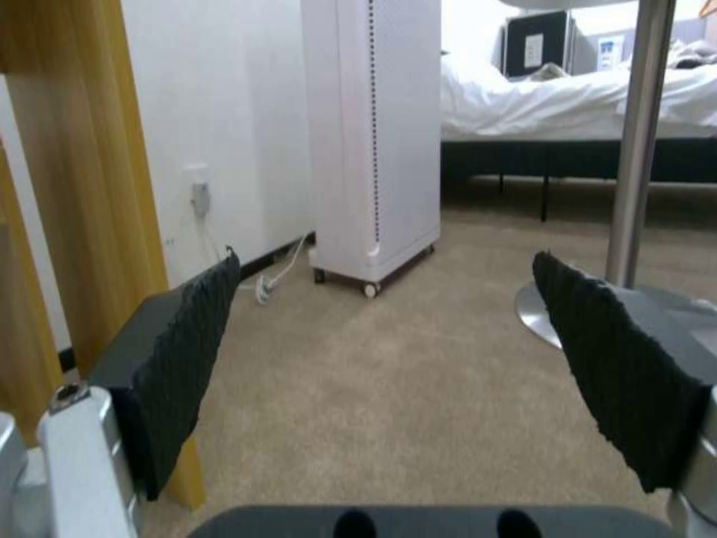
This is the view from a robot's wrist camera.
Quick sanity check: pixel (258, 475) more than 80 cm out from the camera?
no
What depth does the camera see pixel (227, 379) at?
around 88.3 cm
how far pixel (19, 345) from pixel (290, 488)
around 46.5 cm
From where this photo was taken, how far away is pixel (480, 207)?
around 220.8 cm
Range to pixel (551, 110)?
around 180.1 cm
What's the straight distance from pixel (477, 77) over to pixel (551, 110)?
around 41.9 cm
